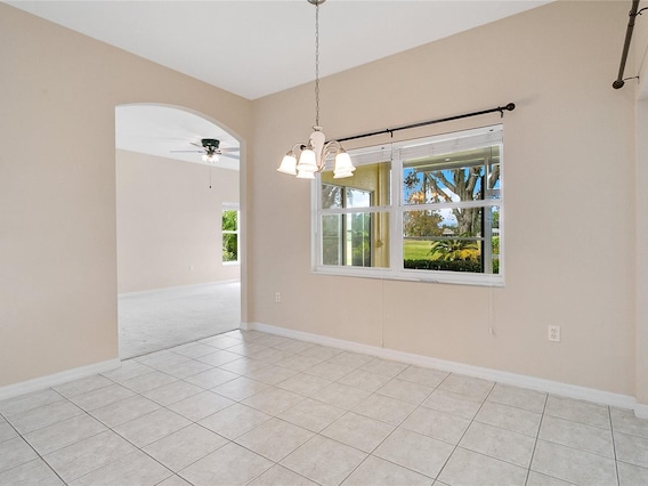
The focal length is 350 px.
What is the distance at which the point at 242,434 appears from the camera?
2160 mm

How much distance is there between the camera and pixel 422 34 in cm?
310

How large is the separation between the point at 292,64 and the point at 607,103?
2.73 metres

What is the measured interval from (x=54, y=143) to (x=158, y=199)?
4735 mm

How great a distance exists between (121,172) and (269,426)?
640 cm

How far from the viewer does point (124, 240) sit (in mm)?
6955

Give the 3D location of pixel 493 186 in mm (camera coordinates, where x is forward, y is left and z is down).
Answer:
(3015, -1449, -483)

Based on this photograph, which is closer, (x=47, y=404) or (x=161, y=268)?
(x=47, y=404)

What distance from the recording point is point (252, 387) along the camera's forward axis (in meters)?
2.84

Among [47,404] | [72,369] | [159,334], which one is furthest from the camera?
[159,334]

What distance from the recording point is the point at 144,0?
265cm

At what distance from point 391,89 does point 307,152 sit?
178cm

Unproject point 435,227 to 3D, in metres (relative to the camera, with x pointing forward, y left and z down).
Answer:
(3.33, -1.05, -0.15)

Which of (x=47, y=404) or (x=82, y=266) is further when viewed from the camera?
(x=82, y=266)

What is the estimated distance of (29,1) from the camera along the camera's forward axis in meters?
2.65

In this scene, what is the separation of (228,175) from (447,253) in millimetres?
7029

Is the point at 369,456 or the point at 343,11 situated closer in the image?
the point at 369,456

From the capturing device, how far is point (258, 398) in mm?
2643

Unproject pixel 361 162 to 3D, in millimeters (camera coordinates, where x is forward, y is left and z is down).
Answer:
(3806, -400, -870)

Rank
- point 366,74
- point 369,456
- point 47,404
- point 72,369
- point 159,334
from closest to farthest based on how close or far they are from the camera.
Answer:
point 369,456 < point 47,404 < point 72,369 < point 366,74 < point 159,334

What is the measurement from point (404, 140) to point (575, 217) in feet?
5.13

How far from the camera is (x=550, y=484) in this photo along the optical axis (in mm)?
1715

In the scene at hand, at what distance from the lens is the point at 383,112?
3.53 metres
